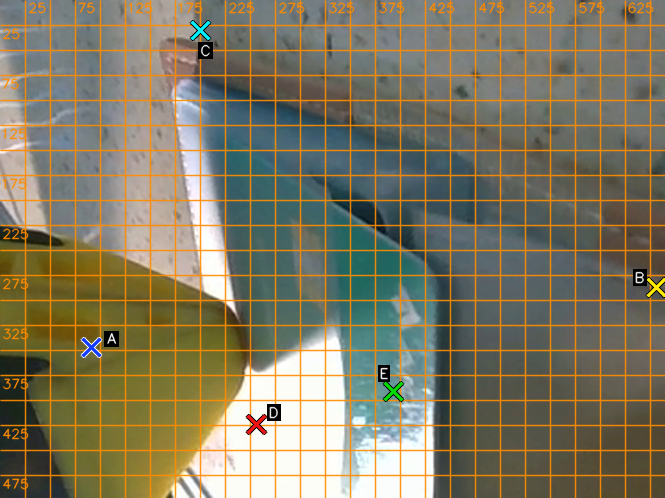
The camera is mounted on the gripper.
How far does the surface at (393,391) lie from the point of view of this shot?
about 8.9 cm
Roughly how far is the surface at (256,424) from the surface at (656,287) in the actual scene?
about 10.5 cm
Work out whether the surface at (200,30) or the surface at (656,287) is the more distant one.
the surface at (200,30)
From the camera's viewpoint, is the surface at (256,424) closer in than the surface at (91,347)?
nope
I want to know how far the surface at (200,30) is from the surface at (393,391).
about 7.9 cm
